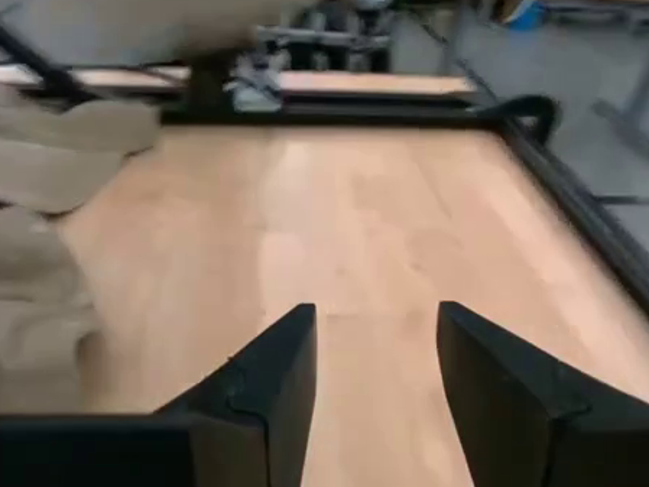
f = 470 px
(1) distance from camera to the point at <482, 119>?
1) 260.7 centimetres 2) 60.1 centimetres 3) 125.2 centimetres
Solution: 2) 60.1 centimetres
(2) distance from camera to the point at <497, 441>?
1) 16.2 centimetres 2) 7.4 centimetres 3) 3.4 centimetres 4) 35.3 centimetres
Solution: 2) 7.4 centimetres
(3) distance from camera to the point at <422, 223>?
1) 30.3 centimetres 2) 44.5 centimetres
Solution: 2) 44.5 centimetres
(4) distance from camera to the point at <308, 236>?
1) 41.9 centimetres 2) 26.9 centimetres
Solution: 1) 41.9 centimetres
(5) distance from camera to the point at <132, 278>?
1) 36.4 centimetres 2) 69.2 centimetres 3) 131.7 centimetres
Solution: 1) 36.4 centimetres
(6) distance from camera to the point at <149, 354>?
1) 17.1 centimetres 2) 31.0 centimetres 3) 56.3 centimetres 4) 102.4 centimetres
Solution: 2) 31.0 centimetres
